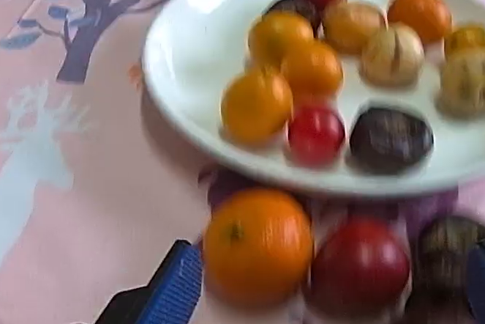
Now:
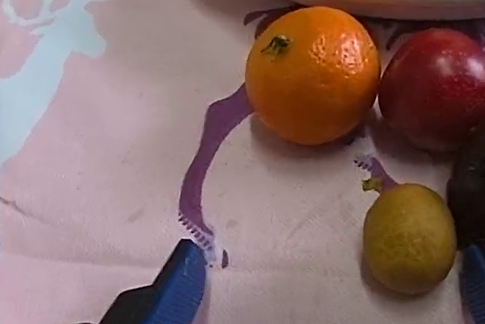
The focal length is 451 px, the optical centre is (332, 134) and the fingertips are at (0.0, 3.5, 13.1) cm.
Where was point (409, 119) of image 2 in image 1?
[334, 294]
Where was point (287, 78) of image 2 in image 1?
[240, 263]
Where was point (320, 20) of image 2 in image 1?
[269, 211]
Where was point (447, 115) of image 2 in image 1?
[364, 297]
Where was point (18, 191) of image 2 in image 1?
out of view
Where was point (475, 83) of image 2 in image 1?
[389, 272]
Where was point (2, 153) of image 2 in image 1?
out of view
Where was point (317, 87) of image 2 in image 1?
[263, 270]
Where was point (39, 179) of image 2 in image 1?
[17, 303]
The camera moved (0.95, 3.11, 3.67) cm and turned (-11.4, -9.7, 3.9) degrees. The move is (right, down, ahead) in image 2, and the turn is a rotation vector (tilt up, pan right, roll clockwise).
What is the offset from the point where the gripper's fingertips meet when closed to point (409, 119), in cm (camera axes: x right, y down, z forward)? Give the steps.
Match in image 1: (334, 294)
Lens distortion: too large to triangulate
Depth by eye: about 13.4 cm
Right of the camera = (x - centre x) * depth / focal length = (409 - 332) * 13.4 / 451 = 2.3 cm
Down from the camera = (y - centre y) * depth / focal length = (119 - 134) * 13.4 / 451 = -0.4 cm
Offset = (right, down, depth) - fingertips = (2.3, -0.4, 13.4) - (0.0, 3.5, 13.1) = (2.3, -3.9, 0.3) cm
Between the fingers? no
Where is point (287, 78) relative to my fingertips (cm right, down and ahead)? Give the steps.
Match in image 1: (240, 263)
Lens distortion: small
Without the rotation = (240, 263) rotated by (11.4, 9.7, -3.9) degrees = (325, 171)
Shift in y = 171 - 78 = 93 px
Pixels from centre = 171 - 134 = 37 px
Depth = (focal length * move down - pixels from centre * move ahead) / shift = (451 * 3.11 - 37 * 3.67) / 93 = (1402.61 - 135.79) / 93 = 1266.82 / 93 = 13.6 cm
Right of the camera = (x - centre x) * depth / focal length = (287 - 332) * 13.6 / 451 = -1.4 cm
Down from the camera = (y - centre y) * depth / focal length = (78 - 134) * 13.6 / 451 = -1.7 cm
Offset = (right, down, depth) - fingertips = (-1.4, -1.7, 13.6) - (0.0, 3.5, 13.1) = (-1.4, -5.2, 0.5) cm
Between the fingers? no
